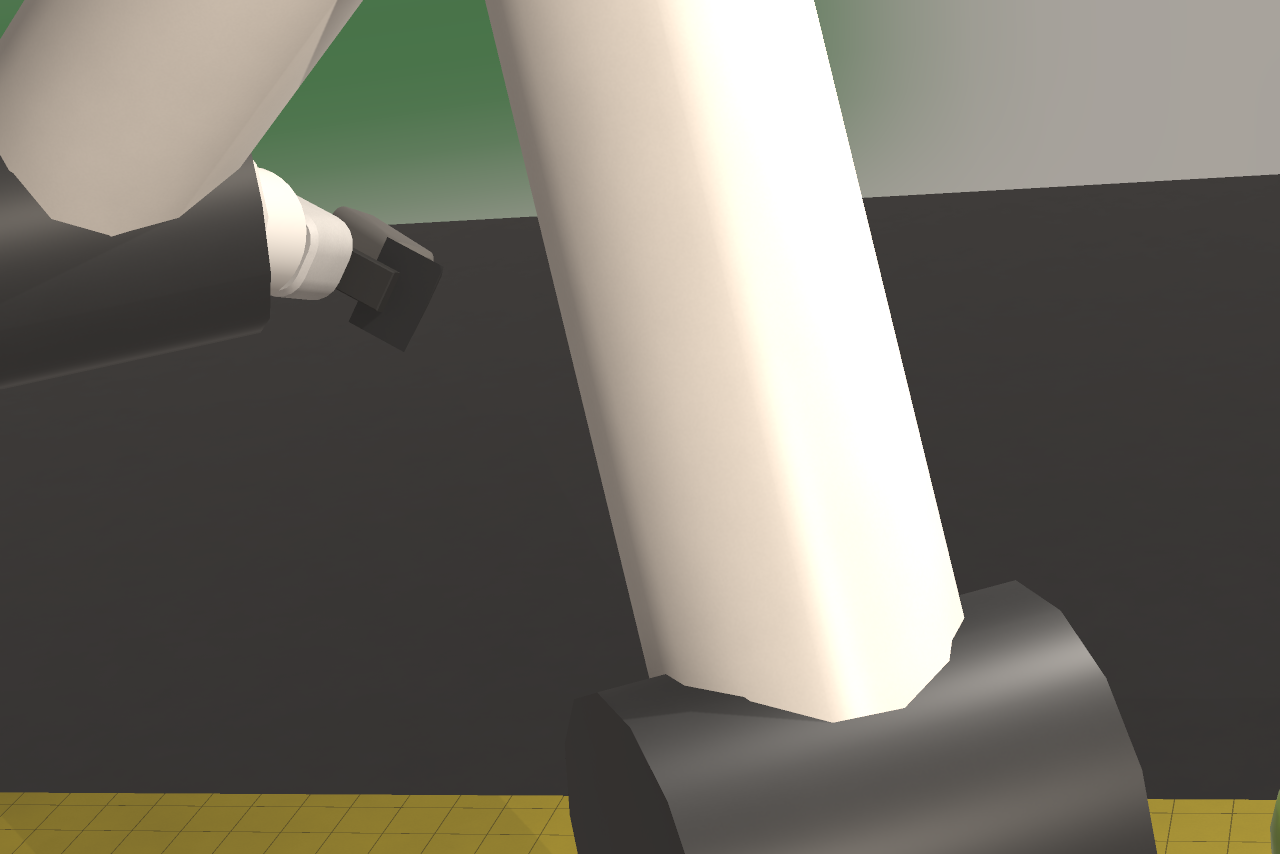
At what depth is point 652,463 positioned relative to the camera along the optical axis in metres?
0.659

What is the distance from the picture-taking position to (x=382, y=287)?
1.007 meters

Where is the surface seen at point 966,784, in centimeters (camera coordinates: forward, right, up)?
(64.4, 7.7, -8.4)

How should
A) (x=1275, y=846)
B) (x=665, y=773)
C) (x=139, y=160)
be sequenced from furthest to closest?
(x=1275, y=846), (x=139, y=160), (x=665, y=773)

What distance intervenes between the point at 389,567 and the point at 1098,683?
3318mm

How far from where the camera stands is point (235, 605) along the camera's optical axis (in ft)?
12.715

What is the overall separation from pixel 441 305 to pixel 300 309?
29.8cm

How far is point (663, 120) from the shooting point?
2.132ft

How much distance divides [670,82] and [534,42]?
3.7cm

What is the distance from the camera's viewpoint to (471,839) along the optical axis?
1137 millimetres

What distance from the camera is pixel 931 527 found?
0.673 meters

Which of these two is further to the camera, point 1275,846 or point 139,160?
point 1275,846

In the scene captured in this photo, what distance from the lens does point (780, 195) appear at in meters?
0.653

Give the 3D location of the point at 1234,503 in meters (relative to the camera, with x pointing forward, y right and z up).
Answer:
(3.766, 0.816, -0.105)

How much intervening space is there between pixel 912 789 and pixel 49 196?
0.329m

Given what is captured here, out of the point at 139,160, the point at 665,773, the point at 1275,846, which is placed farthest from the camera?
the point at 1275,846

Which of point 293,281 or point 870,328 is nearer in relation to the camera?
point 870,328

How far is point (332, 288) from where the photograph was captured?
1.009 metres

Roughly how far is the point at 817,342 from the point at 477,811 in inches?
21.73

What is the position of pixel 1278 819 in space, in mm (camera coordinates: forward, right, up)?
(963, 224, -138)

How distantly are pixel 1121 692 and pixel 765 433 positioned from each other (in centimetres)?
267.1

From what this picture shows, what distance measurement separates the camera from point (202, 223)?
0.829 m
